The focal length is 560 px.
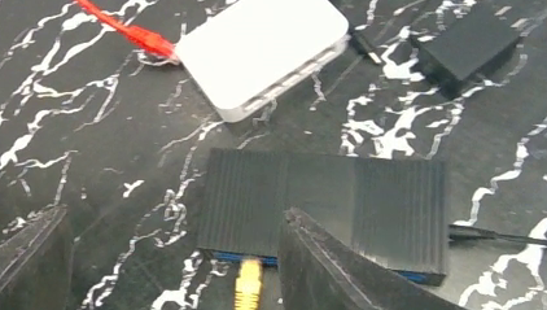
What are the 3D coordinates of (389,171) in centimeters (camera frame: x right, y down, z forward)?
(6.5, 1.0, 34.1)

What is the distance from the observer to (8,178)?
395mm

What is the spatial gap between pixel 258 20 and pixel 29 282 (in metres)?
0.319

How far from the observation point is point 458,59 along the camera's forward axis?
0.361 m

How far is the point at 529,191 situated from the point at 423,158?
0.197ft

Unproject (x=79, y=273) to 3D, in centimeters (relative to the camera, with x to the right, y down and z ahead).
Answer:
(-12.9, 7.9, 36.0)

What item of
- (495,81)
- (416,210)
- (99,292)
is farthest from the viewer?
(495,81)

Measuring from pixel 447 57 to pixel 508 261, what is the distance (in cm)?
12.4

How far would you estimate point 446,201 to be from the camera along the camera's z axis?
0.330m

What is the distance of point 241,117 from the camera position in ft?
1.276

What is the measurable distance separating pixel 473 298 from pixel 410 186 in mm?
70

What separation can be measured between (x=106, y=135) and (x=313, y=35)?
16.1 cm

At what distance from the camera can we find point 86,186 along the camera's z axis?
384 mm

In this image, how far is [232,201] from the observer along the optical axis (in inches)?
13.51

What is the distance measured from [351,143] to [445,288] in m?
0.102

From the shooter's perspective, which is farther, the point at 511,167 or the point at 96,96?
the point at 96,96

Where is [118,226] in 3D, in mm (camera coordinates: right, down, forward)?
(-105, 48, 370)

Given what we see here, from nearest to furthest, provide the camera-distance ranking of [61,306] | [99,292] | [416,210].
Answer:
[61,306] < [416,210] < [99,292]

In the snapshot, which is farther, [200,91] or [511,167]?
[200,91]

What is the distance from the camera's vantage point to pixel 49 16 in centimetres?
44.8

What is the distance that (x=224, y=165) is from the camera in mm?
353

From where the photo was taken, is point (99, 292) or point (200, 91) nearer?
point (99, 292)

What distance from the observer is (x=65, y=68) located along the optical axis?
0.426 m
